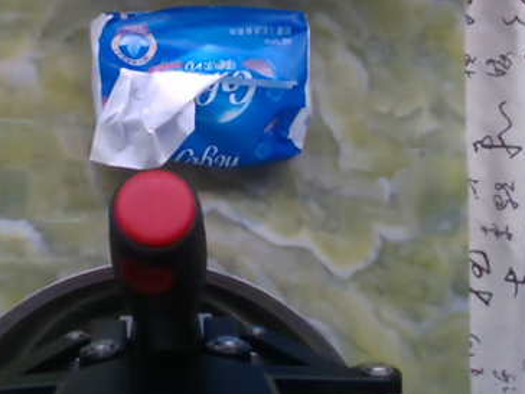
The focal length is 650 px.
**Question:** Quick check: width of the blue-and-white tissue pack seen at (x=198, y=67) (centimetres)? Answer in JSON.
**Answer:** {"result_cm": 14.1}

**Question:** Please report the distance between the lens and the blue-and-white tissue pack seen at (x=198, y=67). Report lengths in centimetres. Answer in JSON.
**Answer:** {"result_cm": 42.6}

